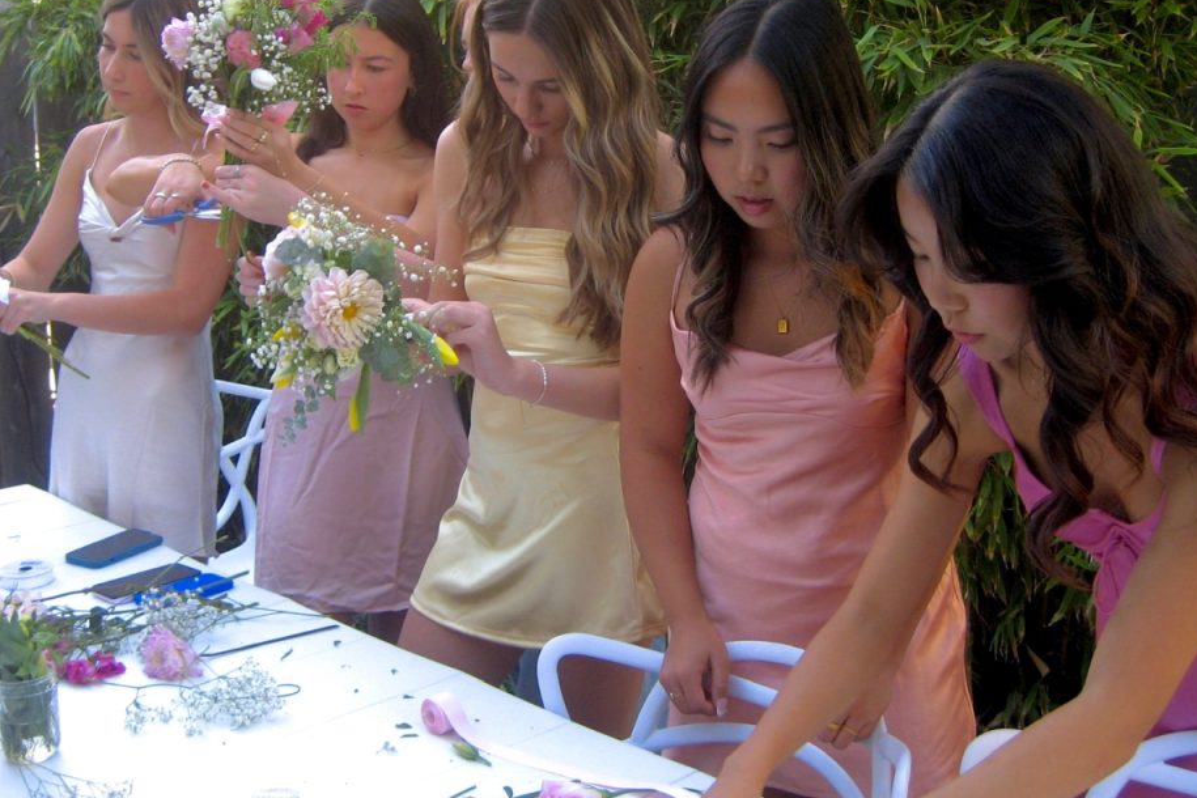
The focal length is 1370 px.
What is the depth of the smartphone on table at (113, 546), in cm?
253.5
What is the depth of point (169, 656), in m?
2.002
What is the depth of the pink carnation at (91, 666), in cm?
201.0
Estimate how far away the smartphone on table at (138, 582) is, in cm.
235.2
